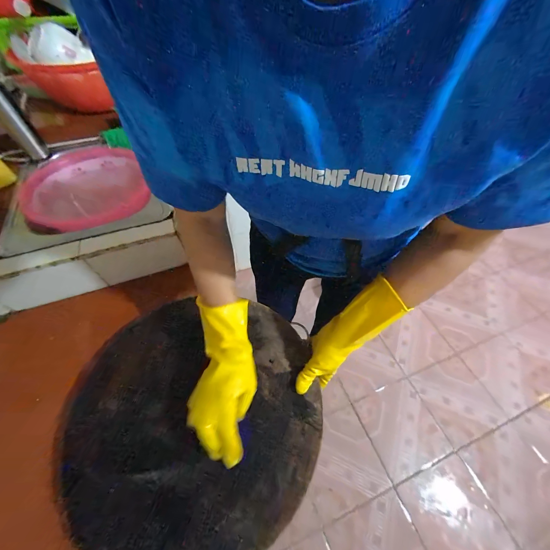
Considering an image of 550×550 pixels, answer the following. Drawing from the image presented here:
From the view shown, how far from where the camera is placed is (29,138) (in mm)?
664

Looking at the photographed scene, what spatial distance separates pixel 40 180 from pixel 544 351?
2.173m

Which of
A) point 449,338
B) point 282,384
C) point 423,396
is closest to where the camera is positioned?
point 282,384

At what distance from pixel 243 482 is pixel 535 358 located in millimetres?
1600

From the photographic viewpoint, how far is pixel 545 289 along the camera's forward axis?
60.84 inches

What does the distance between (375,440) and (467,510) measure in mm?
368

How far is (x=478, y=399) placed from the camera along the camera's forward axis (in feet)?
3.678

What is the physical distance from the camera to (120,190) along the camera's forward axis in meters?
0.714

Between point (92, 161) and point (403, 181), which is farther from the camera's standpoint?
point (92, 161)

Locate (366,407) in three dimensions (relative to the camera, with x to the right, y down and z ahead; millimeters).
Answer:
(401, 578, 1078)

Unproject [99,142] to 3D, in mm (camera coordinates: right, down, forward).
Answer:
(-541, -409, 762)

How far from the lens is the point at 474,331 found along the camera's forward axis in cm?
134.0

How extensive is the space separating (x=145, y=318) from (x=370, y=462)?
102.6 cm

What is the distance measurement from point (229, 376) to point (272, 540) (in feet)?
0.707

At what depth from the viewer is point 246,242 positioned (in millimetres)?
649

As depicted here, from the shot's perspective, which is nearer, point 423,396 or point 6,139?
point 6,139

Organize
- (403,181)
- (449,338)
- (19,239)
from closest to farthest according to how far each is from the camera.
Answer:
(403,181), (19,239), (449,338)

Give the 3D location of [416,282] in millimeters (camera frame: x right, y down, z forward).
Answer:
(202, 11, 352)

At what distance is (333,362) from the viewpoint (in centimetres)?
41.9

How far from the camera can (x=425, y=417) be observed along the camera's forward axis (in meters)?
1.083

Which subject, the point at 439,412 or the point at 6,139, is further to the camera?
the point at 439,412

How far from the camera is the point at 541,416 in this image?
1.098 metres

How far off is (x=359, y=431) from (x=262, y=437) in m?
0.835
